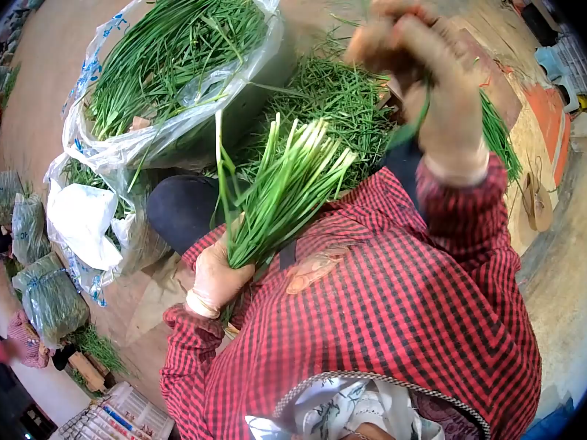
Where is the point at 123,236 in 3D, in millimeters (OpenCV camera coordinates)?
(-398, 38, 417)

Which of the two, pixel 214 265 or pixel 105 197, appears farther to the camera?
pixel 105 197

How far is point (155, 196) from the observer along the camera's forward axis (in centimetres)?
35.3

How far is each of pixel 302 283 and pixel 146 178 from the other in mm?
524

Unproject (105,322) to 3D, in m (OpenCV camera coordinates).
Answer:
(-1.279, 0.708, 1.013)

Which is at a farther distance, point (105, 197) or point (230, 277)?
point (105, 197)

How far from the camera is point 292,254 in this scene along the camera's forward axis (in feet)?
1.205

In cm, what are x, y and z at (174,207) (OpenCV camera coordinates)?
(-20.6, -2.2, 35.2)

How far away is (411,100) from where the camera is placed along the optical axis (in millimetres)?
148

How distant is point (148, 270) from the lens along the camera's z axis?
2.810 feet

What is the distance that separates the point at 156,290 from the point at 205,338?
77.7cm

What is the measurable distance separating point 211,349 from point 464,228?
379 mm

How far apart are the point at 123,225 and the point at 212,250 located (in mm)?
291

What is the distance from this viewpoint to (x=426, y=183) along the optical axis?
0.202m

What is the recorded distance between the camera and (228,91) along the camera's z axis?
0.357m

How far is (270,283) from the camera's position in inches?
13.76

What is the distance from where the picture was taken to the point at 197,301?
0.289m

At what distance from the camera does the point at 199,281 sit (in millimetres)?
308

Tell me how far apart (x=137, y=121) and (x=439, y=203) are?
0.514 metres

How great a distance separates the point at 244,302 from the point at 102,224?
0.413m
